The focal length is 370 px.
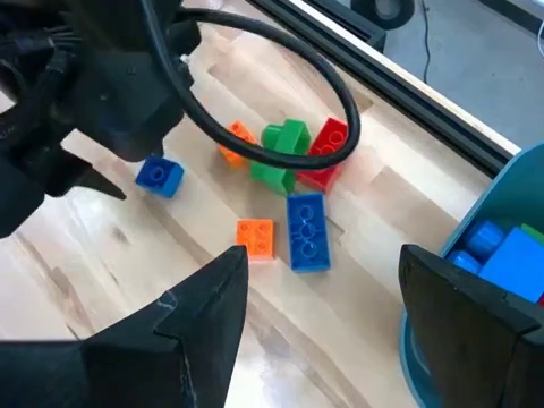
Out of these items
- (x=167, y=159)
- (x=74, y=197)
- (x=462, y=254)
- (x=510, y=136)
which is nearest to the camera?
(x=462, y=254)

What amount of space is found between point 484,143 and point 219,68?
28.0cm

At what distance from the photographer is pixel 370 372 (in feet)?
0.94

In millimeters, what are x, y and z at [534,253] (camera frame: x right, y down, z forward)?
(174, 33, 231)

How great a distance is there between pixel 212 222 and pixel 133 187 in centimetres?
9.3

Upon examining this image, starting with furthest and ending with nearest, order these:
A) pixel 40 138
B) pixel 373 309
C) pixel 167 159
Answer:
pixel 167 159
pixel 373 309
pixel 40 138

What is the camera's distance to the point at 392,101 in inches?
14.03

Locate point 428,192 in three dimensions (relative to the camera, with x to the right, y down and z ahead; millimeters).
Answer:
(142, -11, 324)

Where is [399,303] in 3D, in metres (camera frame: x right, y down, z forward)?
(0.106, 0.082, 0.298)

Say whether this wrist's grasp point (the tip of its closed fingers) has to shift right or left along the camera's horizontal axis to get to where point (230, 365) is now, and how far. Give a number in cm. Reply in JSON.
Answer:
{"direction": "left", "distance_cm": 2.8}

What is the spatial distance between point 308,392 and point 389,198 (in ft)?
0.58

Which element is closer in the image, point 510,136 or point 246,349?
point 246,349

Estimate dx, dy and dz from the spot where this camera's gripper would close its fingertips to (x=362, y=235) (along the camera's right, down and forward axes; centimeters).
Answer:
(6.2, 1.0, 21.4)

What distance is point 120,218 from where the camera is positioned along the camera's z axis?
367 mm

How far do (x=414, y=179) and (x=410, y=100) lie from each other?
0.08m

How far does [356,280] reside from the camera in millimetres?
310

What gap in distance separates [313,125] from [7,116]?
245 mm

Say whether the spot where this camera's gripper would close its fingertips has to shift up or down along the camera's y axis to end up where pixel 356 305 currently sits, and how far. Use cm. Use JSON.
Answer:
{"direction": "down", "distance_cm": 6.7}

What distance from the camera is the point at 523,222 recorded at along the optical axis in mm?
270

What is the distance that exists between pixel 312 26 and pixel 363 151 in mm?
151

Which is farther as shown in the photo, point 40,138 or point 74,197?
point 74,197

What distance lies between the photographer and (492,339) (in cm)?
6.4

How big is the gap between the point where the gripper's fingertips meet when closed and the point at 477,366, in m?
0.05

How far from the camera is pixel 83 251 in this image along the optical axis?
1.186 feet

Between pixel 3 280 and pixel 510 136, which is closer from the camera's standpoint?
pixel 3 280

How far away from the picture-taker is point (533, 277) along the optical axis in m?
0.23

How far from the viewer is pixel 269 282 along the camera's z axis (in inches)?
12.69
